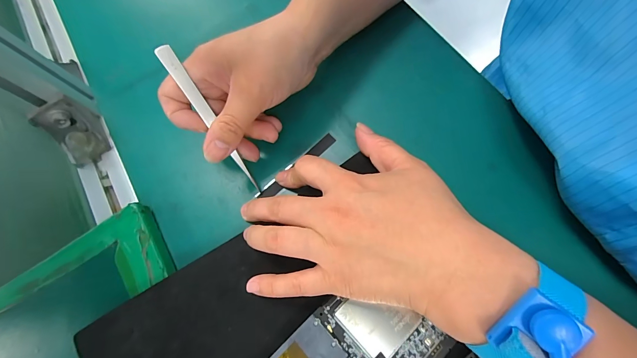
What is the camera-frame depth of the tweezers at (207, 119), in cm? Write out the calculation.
Edges: (162, 45), (257, 190)
Actual size parallel to the image plane ≈ 12.9 cm
Apparent size = √((257 − 162)² + (190 − 45)²) = 173 px
Focal length ≈ 310 px
Depth = focal length × actual size / apparent size = 310 × 12.9 / 173 = 23.1 cm
